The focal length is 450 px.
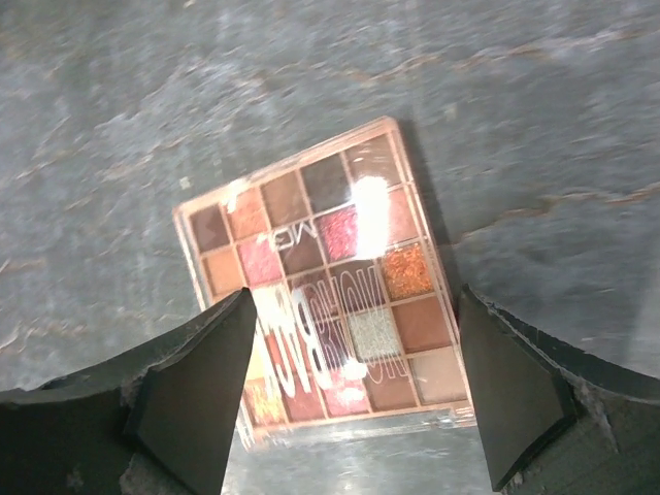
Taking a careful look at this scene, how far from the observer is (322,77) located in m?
0.165

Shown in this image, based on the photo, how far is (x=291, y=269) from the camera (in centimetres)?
17.7

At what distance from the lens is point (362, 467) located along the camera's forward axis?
17.6 centimetres

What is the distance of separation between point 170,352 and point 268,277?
3.51 inches

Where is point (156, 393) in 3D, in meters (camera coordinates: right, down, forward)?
(-0.030, 0.025, 0.079)

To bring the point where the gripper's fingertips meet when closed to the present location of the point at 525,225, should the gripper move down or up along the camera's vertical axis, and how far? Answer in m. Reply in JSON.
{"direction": "up", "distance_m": 0.024}

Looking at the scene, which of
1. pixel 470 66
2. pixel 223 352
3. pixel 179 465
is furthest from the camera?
pixel 470 66

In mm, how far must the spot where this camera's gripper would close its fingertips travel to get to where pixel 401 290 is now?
19

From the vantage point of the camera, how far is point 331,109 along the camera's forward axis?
16.5cm

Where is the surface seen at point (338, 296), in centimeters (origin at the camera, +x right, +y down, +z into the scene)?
(0.4, 1.8, 16.9)

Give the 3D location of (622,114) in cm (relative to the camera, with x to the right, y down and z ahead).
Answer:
(8.5, -3.9, 12.4)

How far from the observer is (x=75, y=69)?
0.733ft

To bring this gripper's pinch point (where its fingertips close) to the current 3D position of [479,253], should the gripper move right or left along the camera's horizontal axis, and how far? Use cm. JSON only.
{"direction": "right", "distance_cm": 4.2}

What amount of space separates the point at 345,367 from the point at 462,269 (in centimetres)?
5.9

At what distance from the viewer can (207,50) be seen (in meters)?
0.187

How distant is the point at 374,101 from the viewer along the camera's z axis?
157 mm

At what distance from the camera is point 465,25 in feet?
0.461

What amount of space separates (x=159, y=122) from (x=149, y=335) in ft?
0.332

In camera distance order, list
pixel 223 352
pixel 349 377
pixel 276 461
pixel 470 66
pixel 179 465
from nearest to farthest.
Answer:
pixel 179 465
pixel 223 352
pixel 470 66
pixel 349 377
pixel 276 461

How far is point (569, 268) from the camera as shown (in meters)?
0.134

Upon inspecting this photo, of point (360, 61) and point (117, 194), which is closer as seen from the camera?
point (360, 61)

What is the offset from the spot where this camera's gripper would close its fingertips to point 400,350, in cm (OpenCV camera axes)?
(1.7, 2.0, 1.1)

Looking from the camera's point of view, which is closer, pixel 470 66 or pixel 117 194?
pixel 470 66

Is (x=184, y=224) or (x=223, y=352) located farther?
(x=184, y=224)

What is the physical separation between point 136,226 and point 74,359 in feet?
0.300

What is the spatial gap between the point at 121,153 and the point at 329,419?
0.507 ft

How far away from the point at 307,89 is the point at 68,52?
0.447 ft
